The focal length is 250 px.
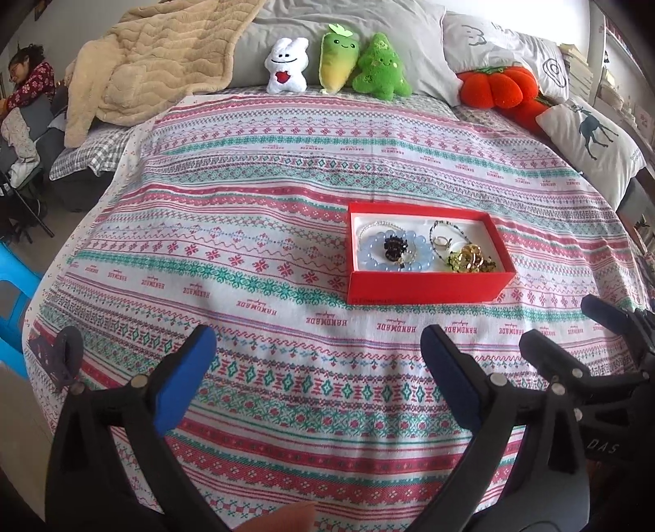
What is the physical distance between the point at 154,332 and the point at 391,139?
452 millimetres

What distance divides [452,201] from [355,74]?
482 mm

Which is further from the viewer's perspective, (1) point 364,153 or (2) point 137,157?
(2) point 137,157

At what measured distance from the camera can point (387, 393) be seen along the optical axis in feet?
0.619

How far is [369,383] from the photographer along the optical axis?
0.198m

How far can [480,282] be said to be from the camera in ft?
0.677

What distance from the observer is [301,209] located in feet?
1.033

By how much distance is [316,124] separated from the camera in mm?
428

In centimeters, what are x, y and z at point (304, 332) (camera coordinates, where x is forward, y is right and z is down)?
(22.7, -1.2, 6.9)

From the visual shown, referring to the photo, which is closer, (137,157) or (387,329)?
(387,329)

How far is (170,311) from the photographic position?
0.759 ft

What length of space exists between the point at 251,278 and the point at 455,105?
33.29 inches

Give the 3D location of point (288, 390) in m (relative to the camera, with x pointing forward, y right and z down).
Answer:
(0.192, -0.024, 0.112)

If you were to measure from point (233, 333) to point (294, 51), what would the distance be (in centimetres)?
67.9

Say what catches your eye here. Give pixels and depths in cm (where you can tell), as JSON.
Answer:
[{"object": "red box", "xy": [426, 289], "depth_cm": 21.9}, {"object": "pale blue bead bracelet", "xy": [424, 257]}]

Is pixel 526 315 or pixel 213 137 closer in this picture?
pixel 526 315

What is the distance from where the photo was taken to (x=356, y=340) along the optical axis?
22.0 centimetres

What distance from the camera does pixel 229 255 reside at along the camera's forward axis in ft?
0.875
